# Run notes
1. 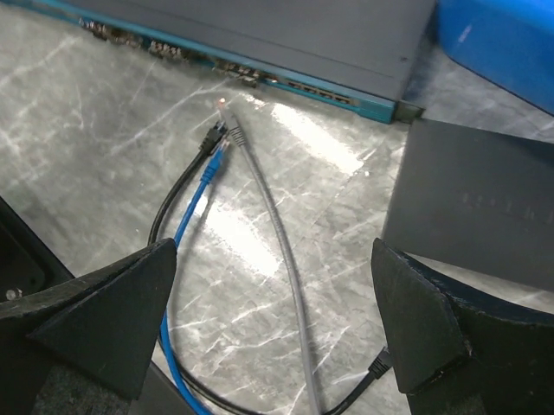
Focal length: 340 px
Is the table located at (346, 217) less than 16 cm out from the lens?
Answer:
No
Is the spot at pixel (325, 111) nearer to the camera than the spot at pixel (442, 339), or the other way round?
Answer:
spot at pixel (442, 339)
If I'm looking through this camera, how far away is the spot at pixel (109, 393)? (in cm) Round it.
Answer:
10
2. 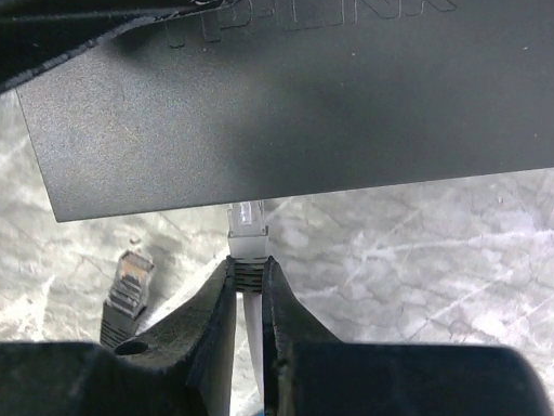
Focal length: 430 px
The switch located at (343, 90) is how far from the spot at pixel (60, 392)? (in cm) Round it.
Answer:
10
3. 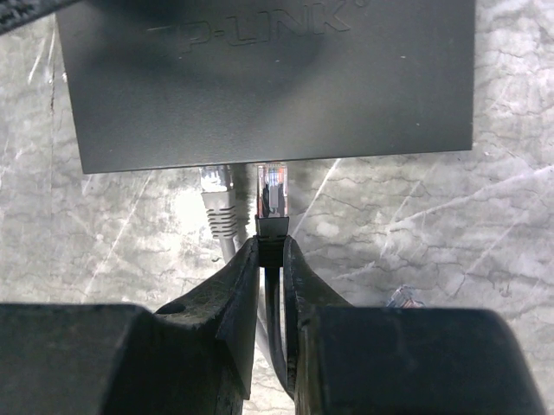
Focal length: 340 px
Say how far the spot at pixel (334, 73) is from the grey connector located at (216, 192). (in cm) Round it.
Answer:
7
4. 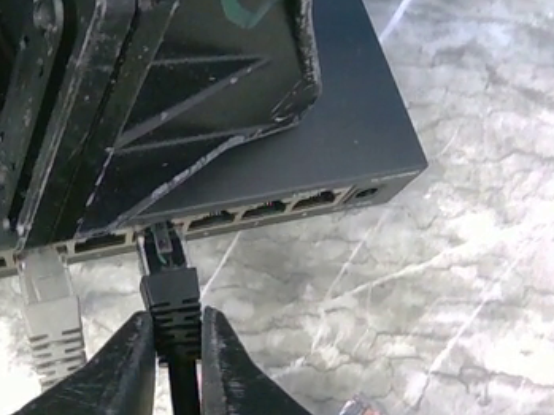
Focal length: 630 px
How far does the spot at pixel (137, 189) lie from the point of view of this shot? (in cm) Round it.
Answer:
12
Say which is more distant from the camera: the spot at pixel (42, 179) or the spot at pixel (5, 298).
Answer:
spot at pixel (5, 298)
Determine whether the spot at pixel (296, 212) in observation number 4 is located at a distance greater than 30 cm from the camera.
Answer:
No
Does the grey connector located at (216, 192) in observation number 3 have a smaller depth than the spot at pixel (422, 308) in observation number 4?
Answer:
Yes
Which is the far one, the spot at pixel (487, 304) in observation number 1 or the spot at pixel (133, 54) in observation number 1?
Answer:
spot at pixel (133, 54) in observation number 1
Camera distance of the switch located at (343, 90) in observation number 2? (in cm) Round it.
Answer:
11
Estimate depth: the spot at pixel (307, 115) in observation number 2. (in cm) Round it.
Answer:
12
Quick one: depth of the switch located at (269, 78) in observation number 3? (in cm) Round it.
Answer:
13
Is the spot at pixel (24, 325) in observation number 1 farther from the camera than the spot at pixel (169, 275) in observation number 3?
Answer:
No
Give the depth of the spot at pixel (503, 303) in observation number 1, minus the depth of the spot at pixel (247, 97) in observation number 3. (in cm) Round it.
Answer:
-5
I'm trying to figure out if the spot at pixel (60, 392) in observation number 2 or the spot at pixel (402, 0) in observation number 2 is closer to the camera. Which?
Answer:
spot at pixel (60, 392) in observation number 2
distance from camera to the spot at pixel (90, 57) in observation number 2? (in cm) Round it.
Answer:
11
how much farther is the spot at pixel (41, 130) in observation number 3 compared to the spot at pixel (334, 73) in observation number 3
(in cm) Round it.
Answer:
6
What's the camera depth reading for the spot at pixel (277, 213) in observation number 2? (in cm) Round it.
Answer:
15
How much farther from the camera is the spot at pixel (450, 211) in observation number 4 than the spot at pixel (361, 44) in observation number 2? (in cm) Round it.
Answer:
10
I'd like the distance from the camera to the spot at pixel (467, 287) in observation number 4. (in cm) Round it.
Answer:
21
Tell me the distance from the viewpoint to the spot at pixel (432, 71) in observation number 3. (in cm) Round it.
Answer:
12
